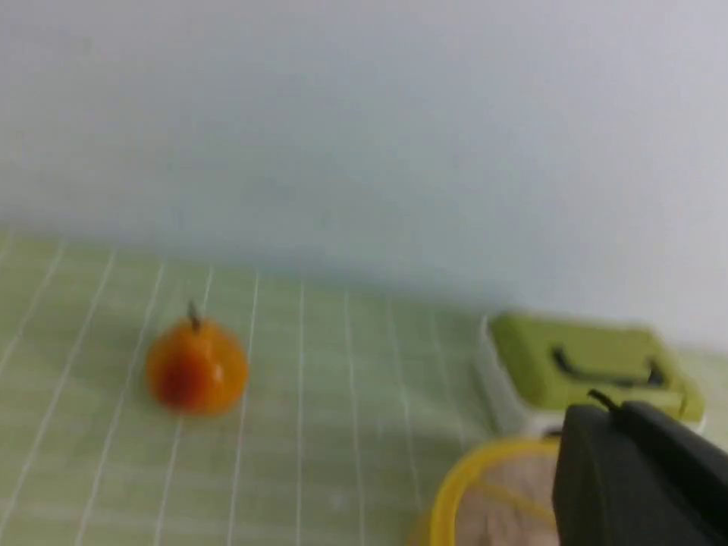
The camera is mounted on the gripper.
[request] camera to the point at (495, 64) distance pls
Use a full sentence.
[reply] Along the camera's viewing axis, the point at (495, 64) is 56 centimeters out.
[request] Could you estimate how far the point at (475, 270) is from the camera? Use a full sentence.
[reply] From the viewpoint of this photo, the point at (475, 270) is 69 centimeters away.
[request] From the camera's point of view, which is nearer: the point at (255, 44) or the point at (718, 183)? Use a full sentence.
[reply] Checking the point at (255, 44) against the point at (718, 183), the one with less depth is the point at (255, 44).
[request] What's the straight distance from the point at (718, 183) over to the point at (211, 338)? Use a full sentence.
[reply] From the point at (718, 183) to the point at (211, 338) it is 48 centimeters.
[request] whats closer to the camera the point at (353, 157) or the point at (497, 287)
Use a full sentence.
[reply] Of the point at (353, 157) and the point at (497, 287), the lower depth value goes to the point at (353, 157).
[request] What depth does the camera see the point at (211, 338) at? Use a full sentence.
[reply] The distance between the lens and the point at (211, 338) is 49 centimeters.
